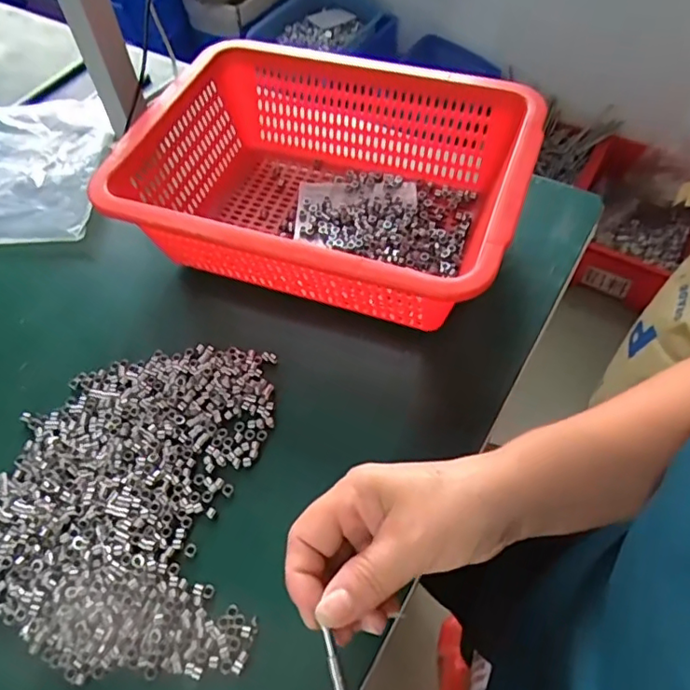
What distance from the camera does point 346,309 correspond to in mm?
462

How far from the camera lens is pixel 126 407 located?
0.429 metres

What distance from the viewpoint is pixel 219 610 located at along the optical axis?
0.352 m

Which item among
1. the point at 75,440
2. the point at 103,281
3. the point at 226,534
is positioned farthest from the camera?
the point at 103,281

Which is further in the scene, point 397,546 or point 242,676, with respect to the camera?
point 242,676

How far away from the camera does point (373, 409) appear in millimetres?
428

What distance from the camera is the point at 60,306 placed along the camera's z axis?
50.0cm

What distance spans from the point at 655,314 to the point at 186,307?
3.136 feet

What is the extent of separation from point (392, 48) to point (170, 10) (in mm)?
698

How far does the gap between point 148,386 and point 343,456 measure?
6.21 inches

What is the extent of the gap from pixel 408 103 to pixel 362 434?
297 mm

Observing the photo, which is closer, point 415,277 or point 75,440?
point 415,277

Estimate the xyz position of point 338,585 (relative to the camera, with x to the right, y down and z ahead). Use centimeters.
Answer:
(-0.3, 11.6, 28.0)

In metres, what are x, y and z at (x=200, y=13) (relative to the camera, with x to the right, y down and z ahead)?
(-0.424, -0.969, 1.695)

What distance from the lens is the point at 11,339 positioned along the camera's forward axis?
19.02 inches

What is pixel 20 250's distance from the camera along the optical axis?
0.533 metres

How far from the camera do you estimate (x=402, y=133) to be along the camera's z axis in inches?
21.11

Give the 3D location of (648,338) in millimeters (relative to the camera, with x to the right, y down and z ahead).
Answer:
(577, -13, 1103)

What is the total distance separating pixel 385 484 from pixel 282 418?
0.149m

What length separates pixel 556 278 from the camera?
49.4 centimetres

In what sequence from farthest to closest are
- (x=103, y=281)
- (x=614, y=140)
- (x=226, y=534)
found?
(x=614, y=140)
(x=103, y=281)
(x=226, y=534)

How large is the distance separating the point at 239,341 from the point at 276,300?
0.154 ft

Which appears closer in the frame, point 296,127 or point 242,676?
point 242,676
